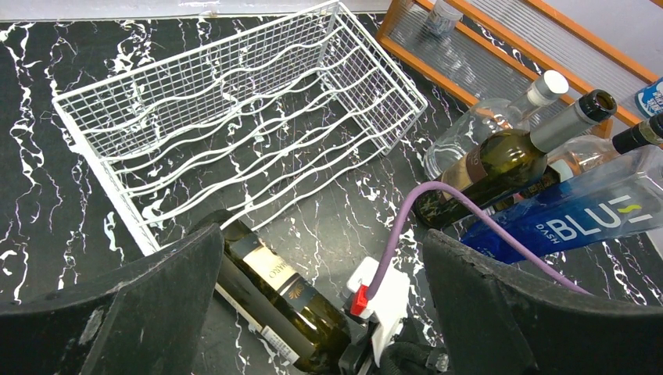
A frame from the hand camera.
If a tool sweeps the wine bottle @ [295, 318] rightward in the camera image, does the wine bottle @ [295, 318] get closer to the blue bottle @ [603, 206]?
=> Yes.
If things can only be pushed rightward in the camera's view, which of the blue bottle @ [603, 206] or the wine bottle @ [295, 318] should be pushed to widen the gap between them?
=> The blue bottle.
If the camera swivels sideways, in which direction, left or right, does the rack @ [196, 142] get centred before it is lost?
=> Left.
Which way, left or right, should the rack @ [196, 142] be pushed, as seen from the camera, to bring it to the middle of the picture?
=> Right.
